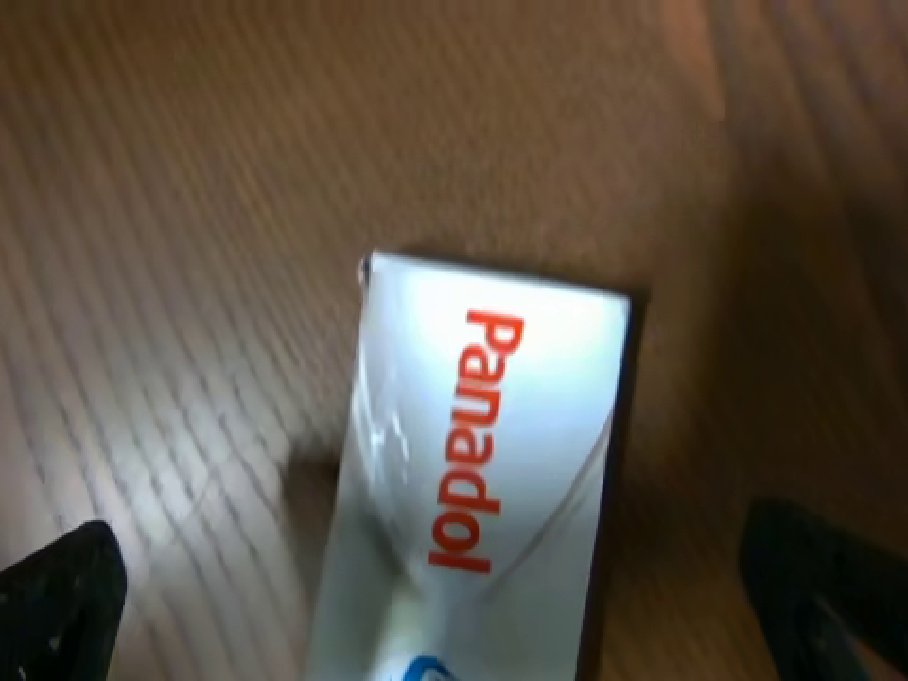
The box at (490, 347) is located 40 mm from the end effector's fingertips.
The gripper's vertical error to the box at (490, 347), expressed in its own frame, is 23 mm up.
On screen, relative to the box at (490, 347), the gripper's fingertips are lower.
